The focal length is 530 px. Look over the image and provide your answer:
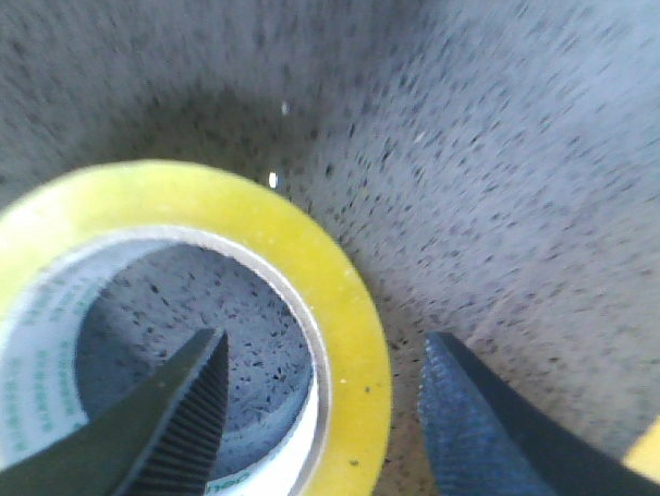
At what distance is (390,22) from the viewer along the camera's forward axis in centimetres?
17.5

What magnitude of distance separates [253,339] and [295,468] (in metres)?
0.05

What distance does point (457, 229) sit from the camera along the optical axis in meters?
0.18

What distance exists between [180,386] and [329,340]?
0.161 feet

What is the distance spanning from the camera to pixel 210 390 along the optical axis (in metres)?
0.10

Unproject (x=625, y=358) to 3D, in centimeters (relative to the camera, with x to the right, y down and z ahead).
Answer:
(9.7, 3.6, 17.9)

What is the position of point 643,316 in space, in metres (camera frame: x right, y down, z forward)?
(0.102, 0.022, 0.179)

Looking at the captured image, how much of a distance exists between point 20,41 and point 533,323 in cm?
18.4

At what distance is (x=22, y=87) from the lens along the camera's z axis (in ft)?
0.54

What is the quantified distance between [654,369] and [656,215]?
0.05 m

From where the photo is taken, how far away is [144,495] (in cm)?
6.7

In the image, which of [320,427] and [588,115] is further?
[588,115]

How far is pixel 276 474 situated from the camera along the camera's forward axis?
0.507ft

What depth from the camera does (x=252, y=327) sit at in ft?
0.57

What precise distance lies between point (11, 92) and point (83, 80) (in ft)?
0.07

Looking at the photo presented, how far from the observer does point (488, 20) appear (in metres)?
0.18

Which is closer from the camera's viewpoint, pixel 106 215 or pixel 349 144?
pixel 106 215

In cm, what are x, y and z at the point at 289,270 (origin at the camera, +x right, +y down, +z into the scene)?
(-1.0, 0.5, 12.5)

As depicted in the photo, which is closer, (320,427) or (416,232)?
(320,427)

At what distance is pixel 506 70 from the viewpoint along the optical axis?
17.9 cm

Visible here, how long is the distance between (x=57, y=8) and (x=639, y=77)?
186 millimetres
